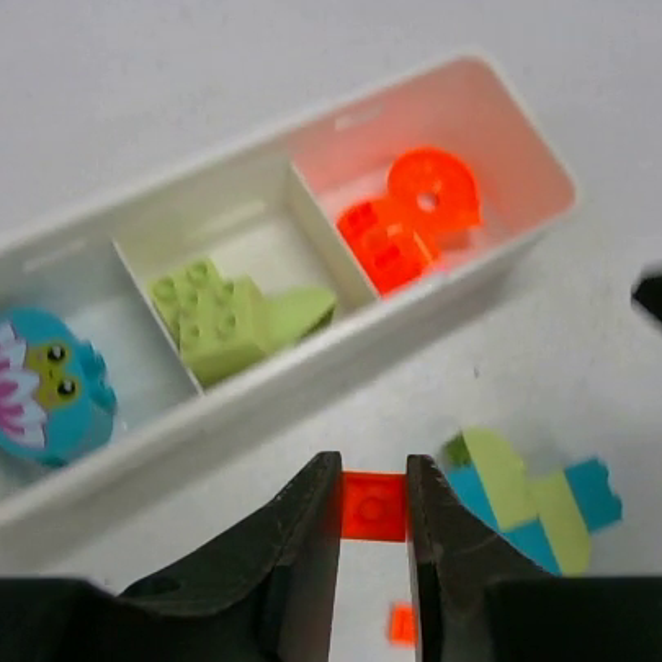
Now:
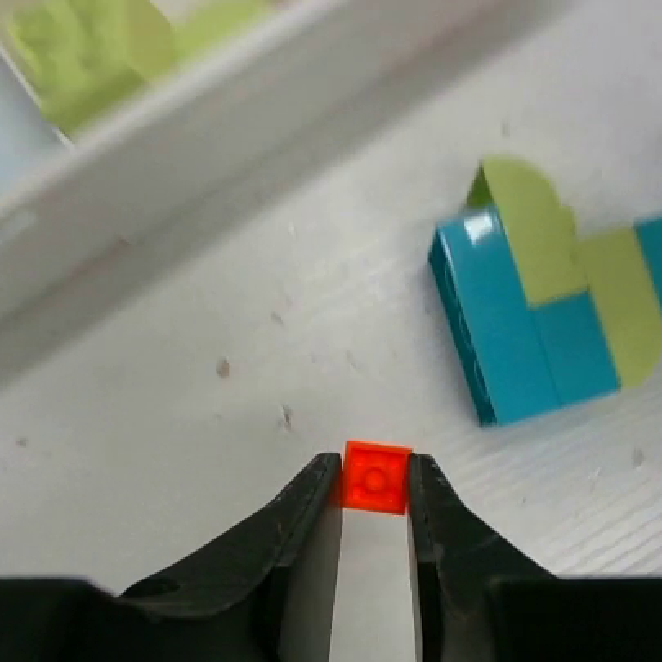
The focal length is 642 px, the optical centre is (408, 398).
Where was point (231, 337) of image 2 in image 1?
hidden
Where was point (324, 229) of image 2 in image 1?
[349, 440]
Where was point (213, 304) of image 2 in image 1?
[262, 489]
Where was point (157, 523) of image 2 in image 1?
hidden
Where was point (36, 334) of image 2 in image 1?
[124, 500]
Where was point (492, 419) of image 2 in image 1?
hidden
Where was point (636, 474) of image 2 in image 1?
hidden
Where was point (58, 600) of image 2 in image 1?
on the gripper
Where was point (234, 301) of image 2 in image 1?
[278, 488]
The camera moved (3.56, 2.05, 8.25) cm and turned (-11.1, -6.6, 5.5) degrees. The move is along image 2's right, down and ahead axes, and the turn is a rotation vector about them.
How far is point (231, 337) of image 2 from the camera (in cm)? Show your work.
In image 1: hidden, so can't triangulate
Depth ≈ 21.6 cm
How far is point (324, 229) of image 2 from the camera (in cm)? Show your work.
In image 1: (349, 440)
Lens distortion: small
Without the rotation = (349, 440) rotated by (11.1, 6.6, -5.5) degrees = (421, 317)
Shift in x = 421 − 324 = 97 px
Pixels from centre = 421 − 408 = 13 px
Depth = (focal length × move right − pixels from centre × move ahead) ÷ shift = (642 × 3.56 − 13 × 8.25) ÷ 97 = (2285.52 − 107.25) ÷ 97 = 2178.27 ÷ 97 = 22.5 cm
